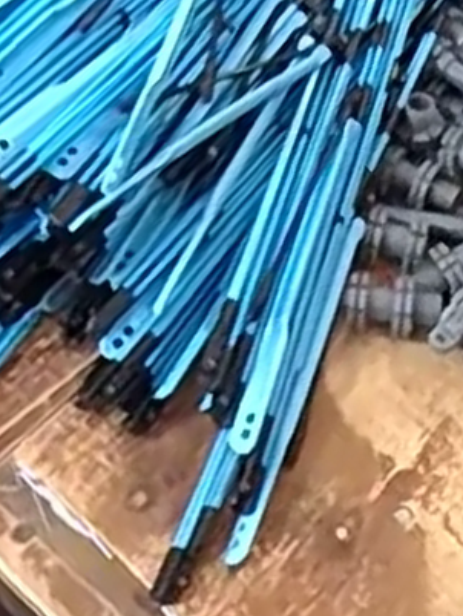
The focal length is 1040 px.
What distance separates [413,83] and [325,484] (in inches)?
7.22

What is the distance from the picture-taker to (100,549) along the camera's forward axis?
38.7 centimetres

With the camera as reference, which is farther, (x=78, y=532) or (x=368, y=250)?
(x=368, y=250)

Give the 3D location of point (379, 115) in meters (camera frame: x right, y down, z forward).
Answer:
(0.063, -0.083, 0.442)

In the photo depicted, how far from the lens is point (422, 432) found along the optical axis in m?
0.41

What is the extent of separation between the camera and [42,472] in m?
0.41

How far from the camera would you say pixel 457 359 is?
419 mm

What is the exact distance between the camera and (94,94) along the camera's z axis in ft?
1.28

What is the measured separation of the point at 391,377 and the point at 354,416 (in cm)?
2.3

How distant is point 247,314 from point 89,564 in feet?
0.33

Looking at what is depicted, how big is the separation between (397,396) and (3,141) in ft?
0.58

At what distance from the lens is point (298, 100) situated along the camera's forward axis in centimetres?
43.6

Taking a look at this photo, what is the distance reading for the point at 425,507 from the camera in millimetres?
389

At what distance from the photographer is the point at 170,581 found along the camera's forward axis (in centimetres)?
37.3

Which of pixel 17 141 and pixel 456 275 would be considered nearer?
pixel 17 141

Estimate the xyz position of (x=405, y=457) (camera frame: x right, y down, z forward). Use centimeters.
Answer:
(6.6, 5.6, 40.0)

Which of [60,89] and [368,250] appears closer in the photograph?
[60,89]

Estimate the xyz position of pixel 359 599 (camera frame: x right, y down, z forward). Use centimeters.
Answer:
(4.4, 9.9, 37.1)

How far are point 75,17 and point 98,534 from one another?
0.632 ft

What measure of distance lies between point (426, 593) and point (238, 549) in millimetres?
67

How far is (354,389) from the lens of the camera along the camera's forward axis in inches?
16.43
